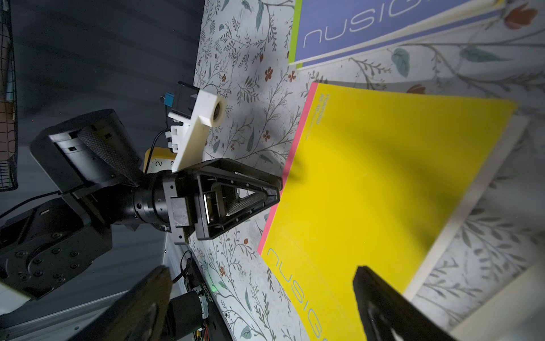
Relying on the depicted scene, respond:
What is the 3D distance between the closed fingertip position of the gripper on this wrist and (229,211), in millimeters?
109

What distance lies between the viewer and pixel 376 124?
15.7cm

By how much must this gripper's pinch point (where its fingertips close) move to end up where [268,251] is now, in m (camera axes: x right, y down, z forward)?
(0.005, 0.051, 0.151)

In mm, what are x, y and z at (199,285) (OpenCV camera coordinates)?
(-132, 224, 388)

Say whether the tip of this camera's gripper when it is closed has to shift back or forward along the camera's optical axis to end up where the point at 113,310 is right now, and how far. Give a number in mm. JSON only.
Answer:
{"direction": "back", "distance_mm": 29}

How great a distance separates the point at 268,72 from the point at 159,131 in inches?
14.36

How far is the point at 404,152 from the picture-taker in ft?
0.465

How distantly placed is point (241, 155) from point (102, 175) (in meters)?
0.173

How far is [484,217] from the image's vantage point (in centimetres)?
11.3

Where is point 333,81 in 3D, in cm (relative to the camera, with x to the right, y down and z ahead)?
(6.9, -7.9, 18.9)

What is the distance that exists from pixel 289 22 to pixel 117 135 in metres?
0.226

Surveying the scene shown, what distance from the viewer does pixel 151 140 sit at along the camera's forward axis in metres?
0.494

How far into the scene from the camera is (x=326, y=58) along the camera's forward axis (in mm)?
195

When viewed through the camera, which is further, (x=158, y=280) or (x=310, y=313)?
(x=310, y=313)

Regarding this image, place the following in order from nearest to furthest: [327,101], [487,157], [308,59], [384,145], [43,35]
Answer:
[487,157] < [384,145] < [327,101] < [308,59] < [43,35]

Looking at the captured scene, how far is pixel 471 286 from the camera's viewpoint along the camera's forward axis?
0.116 metres

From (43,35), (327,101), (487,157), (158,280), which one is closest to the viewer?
(158,280)

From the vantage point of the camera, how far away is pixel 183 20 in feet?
1.450

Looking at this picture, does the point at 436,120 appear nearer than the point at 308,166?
Yes

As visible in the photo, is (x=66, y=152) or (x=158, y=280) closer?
(x=158, y=280)

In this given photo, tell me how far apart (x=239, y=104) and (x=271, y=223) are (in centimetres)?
18.5

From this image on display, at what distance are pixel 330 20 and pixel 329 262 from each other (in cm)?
22.4

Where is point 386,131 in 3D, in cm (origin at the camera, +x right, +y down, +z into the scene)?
(9.7, -2.6, 15.1)

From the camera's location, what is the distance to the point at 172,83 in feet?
1.555

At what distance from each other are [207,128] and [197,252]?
32.0 centimetres

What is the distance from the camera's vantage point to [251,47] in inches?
11.56

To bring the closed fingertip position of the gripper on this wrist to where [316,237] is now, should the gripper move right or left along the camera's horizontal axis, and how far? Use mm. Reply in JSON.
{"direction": "right", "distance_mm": 53}
